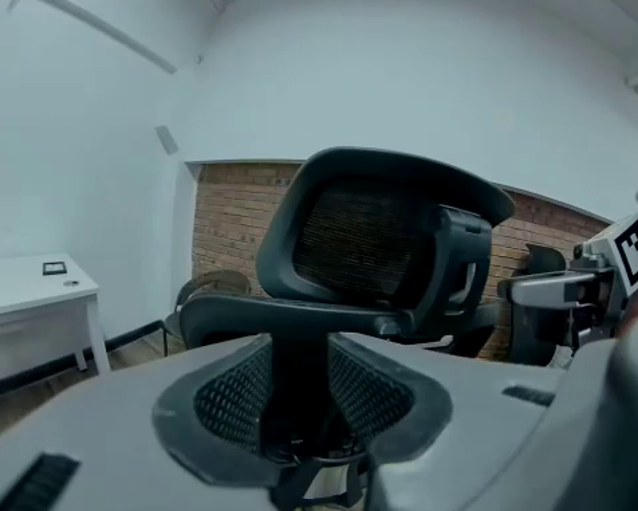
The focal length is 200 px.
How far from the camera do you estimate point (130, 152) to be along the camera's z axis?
3.011ft

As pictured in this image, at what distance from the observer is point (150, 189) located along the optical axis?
1138mm

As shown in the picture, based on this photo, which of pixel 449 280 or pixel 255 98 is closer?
pixel 449 280

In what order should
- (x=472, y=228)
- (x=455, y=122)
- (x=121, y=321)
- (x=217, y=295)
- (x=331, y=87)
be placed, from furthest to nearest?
(x=121, y=321), (x=331, y=87), (x=455, y=122), (x=217, y=295), (x=472, y=228)

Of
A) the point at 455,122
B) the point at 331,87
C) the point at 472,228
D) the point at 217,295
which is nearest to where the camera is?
the point at 472,228

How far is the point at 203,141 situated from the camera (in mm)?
1192

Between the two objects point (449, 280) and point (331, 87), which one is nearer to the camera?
point (449, 280)

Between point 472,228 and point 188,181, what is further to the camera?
point 188,181

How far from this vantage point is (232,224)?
138.3 cm

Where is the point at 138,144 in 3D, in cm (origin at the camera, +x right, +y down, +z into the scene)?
(-122.6, -74.3, 95.4)

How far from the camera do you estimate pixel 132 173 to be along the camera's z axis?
97.6 centimetres

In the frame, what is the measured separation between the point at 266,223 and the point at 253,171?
38.7 cm

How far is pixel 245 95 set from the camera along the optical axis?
1078mm

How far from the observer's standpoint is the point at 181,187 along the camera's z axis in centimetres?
129.3

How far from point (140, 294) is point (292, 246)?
1670mm

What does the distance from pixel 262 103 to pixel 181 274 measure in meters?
1.443

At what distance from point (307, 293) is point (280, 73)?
146.9 centimetres

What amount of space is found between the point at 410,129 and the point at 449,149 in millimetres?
232

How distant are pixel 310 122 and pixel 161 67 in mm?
1256

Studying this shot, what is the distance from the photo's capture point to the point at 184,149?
123.7 centimetres

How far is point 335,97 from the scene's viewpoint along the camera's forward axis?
0.970m

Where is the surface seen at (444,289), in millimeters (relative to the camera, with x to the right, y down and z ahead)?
(109, 31, 164)

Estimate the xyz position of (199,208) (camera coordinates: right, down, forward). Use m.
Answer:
(-0.966, -0.369, 1.442)
